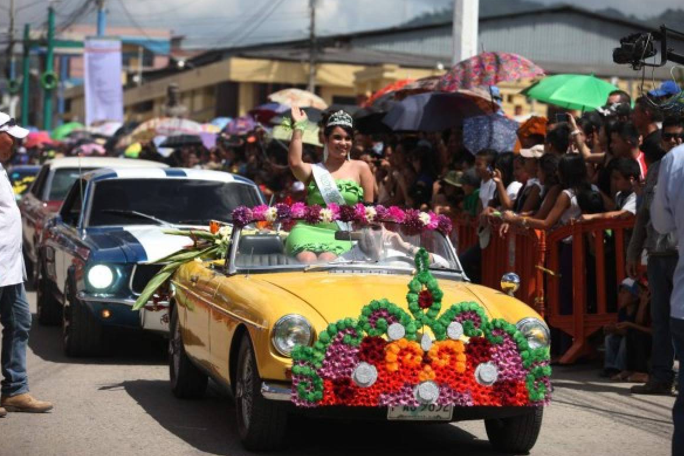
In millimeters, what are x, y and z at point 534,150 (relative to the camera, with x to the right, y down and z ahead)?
(1938, -777, 12968)

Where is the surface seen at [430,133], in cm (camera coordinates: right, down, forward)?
(118, -125, 1703)

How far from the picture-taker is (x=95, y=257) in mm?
11087

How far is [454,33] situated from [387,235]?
9832 millimetres

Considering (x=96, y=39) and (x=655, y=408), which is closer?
(x=655, y=408)

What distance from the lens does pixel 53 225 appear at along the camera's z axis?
1341cm

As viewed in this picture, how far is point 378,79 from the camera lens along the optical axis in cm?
4503

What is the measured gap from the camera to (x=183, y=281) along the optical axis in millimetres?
9477

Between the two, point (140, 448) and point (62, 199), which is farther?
point (62, 199)

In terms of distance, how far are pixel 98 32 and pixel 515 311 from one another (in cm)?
5606

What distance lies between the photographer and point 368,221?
8484 millimetres

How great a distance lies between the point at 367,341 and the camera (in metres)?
6.86

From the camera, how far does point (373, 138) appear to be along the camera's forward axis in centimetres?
1981

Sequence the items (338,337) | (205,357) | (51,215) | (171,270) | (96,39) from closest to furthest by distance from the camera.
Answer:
(338,337) < (205,357) < (171,270) < (51,215) < (96,39)

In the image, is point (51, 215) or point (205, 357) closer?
point (205, 357)

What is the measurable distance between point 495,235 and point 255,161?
10576 millimetres

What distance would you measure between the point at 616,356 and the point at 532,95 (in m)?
5.64

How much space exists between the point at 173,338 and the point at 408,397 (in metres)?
3.34

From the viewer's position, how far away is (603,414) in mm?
9100

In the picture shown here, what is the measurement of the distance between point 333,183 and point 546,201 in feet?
8.87

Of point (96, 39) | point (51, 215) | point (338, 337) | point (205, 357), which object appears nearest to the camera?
point (338, 337)

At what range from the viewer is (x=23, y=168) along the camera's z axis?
28.9 metres

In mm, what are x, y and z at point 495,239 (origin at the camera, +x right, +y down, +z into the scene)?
(1503, 109, 12632)
